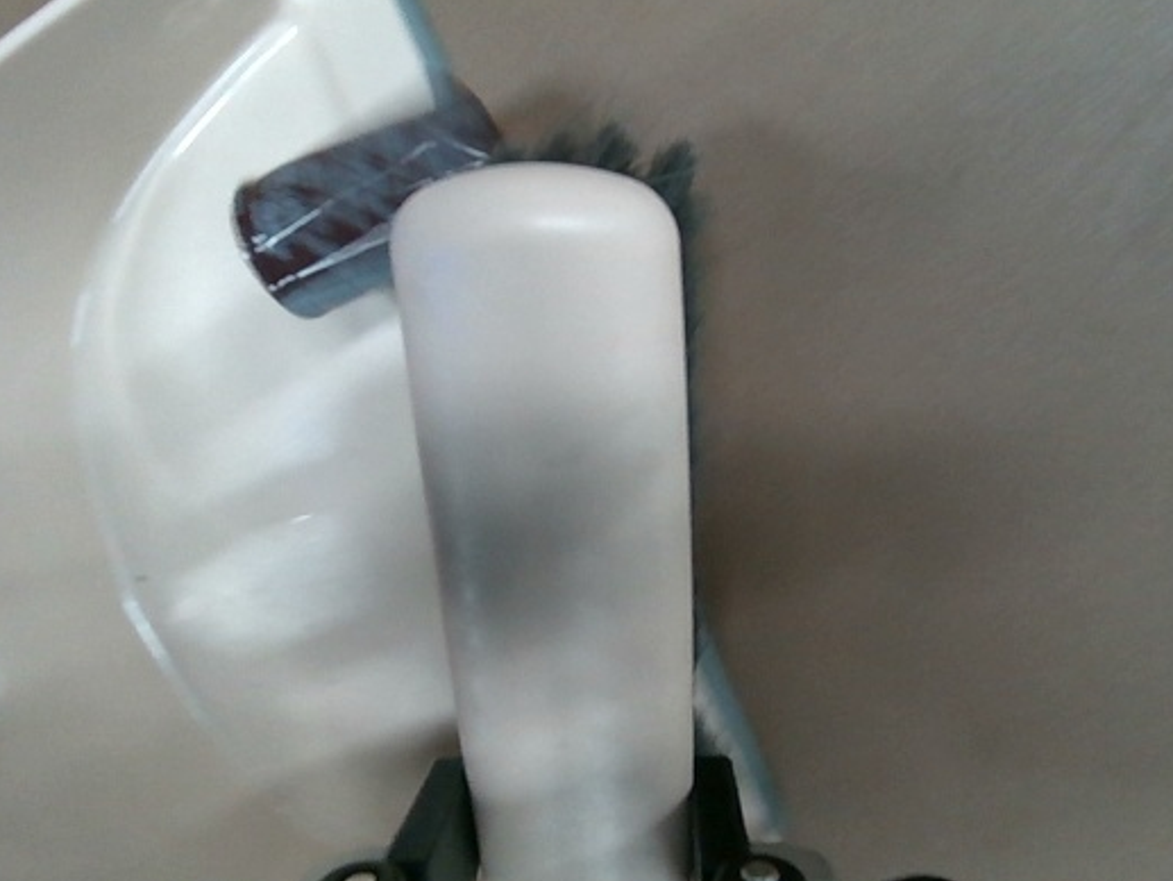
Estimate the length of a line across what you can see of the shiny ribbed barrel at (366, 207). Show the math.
Actual span ≈ 6.0 cm
Opposite edges: (252, 266), (501, 140)
Span in the image = √((501 - 252)² + (266 - 140)²) = 279 px
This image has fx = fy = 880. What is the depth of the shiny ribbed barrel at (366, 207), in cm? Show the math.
Distance = focal length × actual span / span in the image = 880 × 6.0 / 279 = 18.9 cm
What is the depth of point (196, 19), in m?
0.21
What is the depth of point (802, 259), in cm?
16.7
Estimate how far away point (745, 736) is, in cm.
19.1
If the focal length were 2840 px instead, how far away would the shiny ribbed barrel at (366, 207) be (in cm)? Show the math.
Distance = focal length × actual span / span in the image = 2840 × 6.0 / 279 = 61.1 cm
